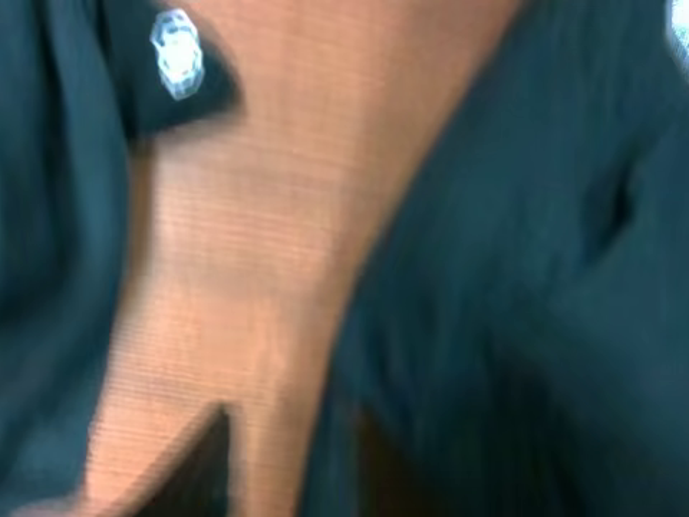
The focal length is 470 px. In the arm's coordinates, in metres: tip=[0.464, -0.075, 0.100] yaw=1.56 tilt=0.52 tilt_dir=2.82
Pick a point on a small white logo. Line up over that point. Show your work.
Small white logo: at (175, 42)
Where the gripper would land: (247, 343)
Error right in the picture ≈ -0.032 m
Error up in the picture ≈ 0.121 m
Picture right, in the arm's axes = (cos(yaw), sin(yaw)) = (cos(1.56), sin(1.56)) = (0.011, 1.000)
Picture up, in the arm's axes = (-sin(yaw), cos(yaw)) = (-1.000, 0.011)
Move = error right × picture right + error up × picture up = -0.032 × (0.011, 1.000) + 0.121 × (-1.000, 0.011) = (-0.121, -0.031) m
New position = tip + move = (0.464, -0.075) + (-0.121, -0.031) = (0.343, -0.106) m
Length of the move = √((-0.121)² + (-0.031)²) = 0.125 m
Lined up before moving (within 0.02 m)? 0.125 ≥ 0.02, so no
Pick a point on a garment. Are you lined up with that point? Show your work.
Garment: at (0, 94)
Where the gripper would land: (247, 343)
Error right in the picture ≈ -0.083 m
Error up in the picture ≈ 0.086 m
Picture right, in the arm's axes = (cos(yaw), sin(yaw)) = (cos(1.56), sin(1.56)) = (0.011, 1.000)
Picture up, in the arm's axes = (-sin(yaw), cos(yaw)) = (-1.000, 0.011)
Move = error right × picture right + error up × picture up = -0.083 × (0.011, 1.000) + 0.086 × (-1.000, 0.011) = (-0.087, -0.082) m
New position = tip + move = (0.464, -0.075) + (-0.087, -0.082) = (0.377, -0.157) m
Length of the move = √((-0.087)² + (-0.082)²) = 0.120 m
Lined up (within 0.02 m)? 0.120 ≥ 0.02, so no
